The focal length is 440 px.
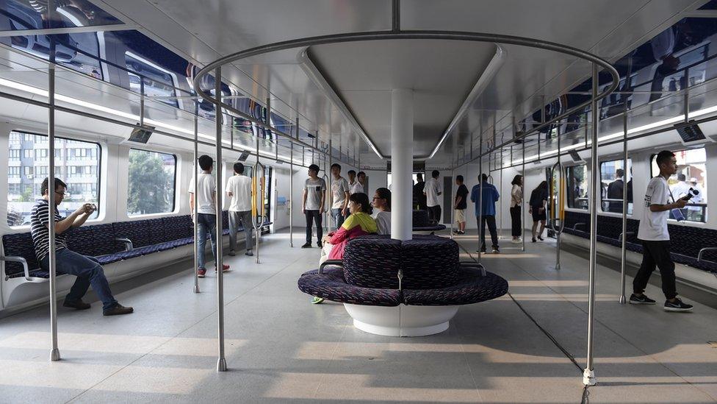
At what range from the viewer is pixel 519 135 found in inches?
247

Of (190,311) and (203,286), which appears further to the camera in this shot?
(203,286)

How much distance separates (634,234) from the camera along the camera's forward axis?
376 inches

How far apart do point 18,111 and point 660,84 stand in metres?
7.70

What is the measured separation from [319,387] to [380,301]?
0.88 meters

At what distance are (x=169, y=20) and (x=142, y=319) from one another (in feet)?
10.8

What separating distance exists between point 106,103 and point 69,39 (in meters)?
3.02

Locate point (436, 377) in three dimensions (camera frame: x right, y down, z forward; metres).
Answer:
(0.58, 1.31, 3.34)

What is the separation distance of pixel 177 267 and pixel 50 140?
512 centimetres

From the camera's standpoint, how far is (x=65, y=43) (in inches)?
144

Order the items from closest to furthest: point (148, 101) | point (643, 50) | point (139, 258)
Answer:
point (643, 50), point (148, 101), point (139, 258)

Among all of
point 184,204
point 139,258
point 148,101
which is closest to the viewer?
point 148,101

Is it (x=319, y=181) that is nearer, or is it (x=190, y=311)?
(x=190, y=311)

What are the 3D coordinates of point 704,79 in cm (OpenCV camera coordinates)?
(403, -143, 516)

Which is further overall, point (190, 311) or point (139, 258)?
point (139, 258)

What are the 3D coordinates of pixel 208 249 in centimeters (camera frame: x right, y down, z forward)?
(-373, 117, 1102)

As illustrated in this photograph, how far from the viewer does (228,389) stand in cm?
314

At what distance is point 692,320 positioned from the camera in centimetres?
493

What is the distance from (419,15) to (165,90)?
3611 millimetres

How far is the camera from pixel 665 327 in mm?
4652

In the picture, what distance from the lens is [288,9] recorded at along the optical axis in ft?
10.2

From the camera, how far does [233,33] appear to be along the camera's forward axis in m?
3.54

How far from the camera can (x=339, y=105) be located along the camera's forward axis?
21.2 feet
